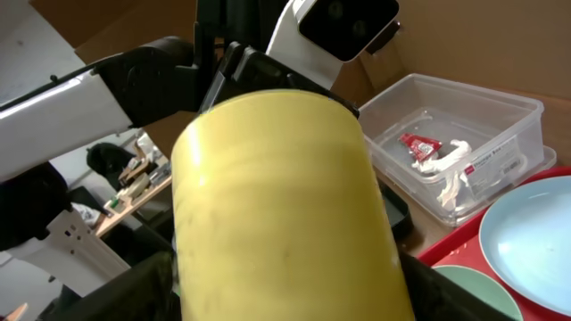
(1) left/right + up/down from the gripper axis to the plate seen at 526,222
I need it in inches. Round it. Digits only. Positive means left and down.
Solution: [-12, 6]
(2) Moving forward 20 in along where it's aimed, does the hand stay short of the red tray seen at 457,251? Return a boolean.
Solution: false
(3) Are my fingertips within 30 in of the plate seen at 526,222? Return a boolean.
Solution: true
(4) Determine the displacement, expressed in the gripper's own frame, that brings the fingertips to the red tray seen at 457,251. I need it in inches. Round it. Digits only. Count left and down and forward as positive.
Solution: [-9, 8, 9]
